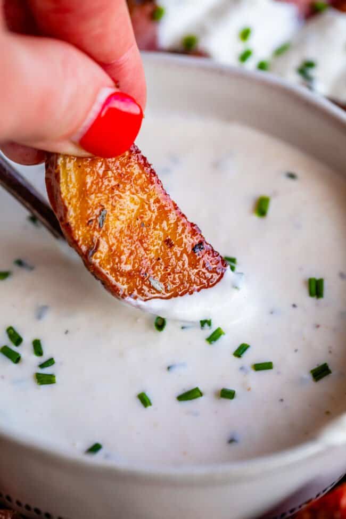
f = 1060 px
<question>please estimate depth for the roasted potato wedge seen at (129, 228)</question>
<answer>The roasted potato wedge seen at (129, 228) lies at roughly 21.2 cm from the camera.</answer>
